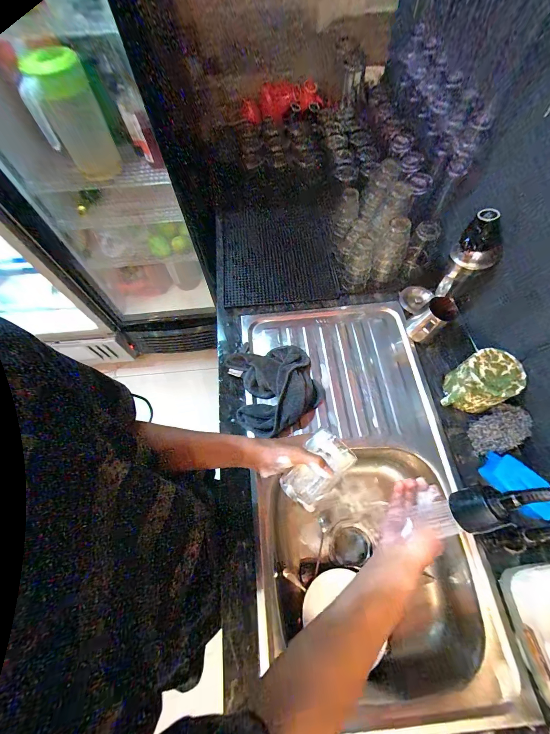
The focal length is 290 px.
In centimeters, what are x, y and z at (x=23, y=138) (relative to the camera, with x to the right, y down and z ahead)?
(-63.0, -57.2, 73.5)

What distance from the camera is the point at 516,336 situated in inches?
23.04

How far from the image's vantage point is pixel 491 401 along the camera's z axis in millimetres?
559

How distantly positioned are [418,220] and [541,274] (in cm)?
26.0

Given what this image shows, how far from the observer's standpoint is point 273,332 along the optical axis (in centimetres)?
70.4

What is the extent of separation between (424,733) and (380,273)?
2.652 ft

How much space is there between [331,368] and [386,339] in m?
0.185

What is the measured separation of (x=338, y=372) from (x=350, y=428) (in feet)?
0.435

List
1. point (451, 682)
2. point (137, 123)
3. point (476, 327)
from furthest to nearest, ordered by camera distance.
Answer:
point (137, 123) → point (476, 327) → point (451, 682)

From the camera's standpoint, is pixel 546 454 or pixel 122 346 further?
pixel 122 346

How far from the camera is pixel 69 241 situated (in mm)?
1012

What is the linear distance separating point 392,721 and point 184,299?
1400 mm

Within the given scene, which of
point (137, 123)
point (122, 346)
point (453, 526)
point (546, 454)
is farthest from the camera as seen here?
point (122, 346)

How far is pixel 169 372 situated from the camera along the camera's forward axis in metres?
1.644

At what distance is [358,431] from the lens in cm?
60.9

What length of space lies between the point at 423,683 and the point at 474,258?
29.41 inches

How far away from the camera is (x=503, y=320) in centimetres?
59.4

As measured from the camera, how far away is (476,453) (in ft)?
1.905

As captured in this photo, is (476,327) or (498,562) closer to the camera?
(498,562)

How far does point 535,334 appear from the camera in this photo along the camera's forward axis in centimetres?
56.5

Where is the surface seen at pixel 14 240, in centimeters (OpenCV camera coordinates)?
(-81.5, -39.7, 91.9)

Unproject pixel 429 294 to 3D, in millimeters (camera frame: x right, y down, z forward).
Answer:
(383, -181, 728)

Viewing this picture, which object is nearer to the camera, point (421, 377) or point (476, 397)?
point (476, 397)
